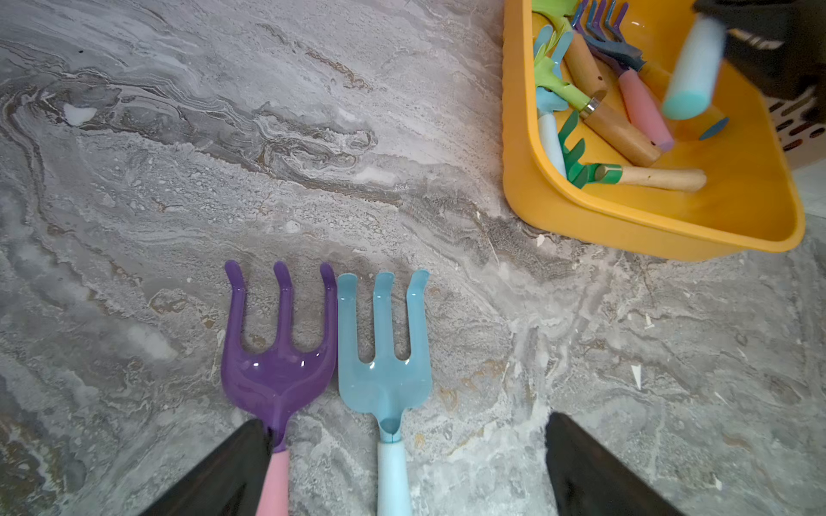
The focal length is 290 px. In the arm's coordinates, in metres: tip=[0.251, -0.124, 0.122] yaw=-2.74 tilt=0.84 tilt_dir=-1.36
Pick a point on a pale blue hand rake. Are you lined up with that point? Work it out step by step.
Pale blue hand rake: at (385, 385)
Spot straight below the gripper: (375, 402)
Error right in the image ≈ 0.006 m
Error up in the image ≈ 0.009 m
Image right, in the arm's axes = (cos(yaw), sin(yaw)) = (cos(-2.74), sin(-2.74)) = (-0.920, -0.391)
Image up, in the arm's axes = (-sin(yaw), cos(yaw)) = (0.391, -0.920)
Move = error right * image right + error up * image up = 0.006 * (-0.920, -0.391) + 0.009 * (0.391, -0.920) = (-0.002, -0.011) m
Goal = tip + move = (0.251, -0.124) + (-0.002, -0.011) = (0.249, -0.135) m
Length of the move = sqrt((-0.002)^2 + (-0.011)^2) = 0.011 m
Lined up (within 0.02 m)? 0.011 < 0.02, so yes
